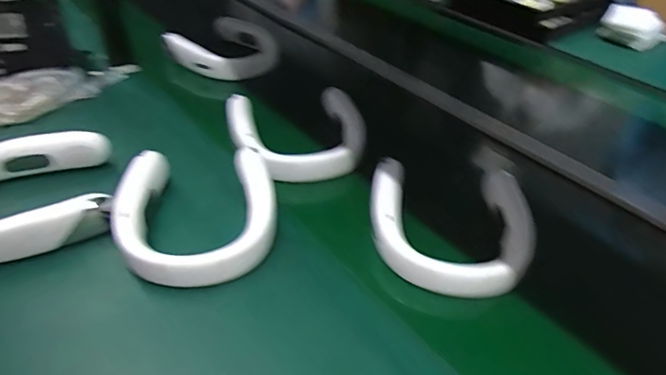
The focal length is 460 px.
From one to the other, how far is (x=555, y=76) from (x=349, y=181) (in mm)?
1191

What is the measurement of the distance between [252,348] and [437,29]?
4.270ft

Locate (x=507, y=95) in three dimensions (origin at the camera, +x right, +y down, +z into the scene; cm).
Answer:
(66.9, -35.1, 175.2)

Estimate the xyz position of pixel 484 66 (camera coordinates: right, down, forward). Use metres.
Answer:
(0.546, -0.438, 1.651)

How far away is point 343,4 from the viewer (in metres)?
1.53

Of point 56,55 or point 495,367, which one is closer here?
point 495,367

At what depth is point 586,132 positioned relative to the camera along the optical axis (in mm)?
1656

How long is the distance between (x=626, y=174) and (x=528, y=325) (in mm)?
1235

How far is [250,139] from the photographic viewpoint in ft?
2.16

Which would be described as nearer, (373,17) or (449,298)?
(449,298)

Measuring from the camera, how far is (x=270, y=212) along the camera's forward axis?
54.1 centimetres

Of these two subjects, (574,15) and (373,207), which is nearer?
(373,207)

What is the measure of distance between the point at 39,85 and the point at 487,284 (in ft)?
2.40

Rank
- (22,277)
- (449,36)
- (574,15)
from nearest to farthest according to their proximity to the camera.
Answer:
(22,277)
(574,15)
(449,36)

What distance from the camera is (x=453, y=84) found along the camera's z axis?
1769 mm

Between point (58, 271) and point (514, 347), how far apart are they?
0.52 meters

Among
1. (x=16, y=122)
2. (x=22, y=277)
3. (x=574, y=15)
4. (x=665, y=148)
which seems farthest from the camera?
(x=665, y=148)

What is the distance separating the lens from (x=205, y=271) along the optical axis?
1.600ft

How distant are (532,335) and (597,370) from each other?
6.8 cm

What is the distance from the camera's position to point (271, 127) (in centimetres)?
79.9

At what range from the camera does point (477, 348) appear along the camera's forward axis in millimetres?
517

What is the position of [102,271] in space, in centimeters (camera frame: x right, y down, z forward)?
(-26.3, 9.6, 52.1)

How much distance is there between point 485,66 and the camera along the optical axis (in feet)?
5.42
